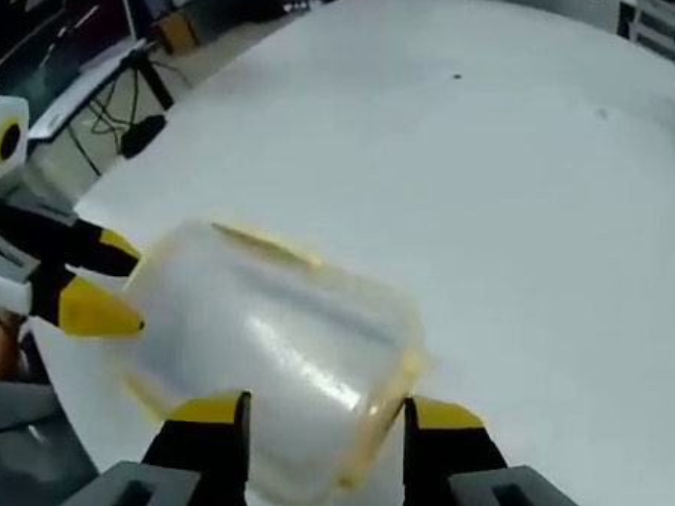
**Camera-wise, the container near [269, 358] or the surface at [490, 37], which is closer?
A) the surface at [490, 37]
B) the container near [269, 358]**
B) the container near [269, 358]

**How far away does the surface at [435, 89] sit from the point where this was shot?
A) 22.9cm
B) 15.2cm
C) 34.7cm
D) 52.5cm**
C) 34.7cm

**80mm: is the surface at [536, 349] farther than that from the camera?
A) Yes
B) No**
A) Yes

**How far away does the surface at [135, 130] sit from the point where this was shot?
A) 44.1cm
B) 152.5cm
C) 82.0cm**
A) 44.1cm

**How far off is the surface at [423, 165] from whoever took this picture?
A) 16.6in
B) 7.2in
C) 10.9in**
C) 10.9in

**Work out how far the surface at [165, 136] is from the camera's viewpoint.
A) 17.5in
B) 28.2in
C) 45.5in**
A) 17.5in

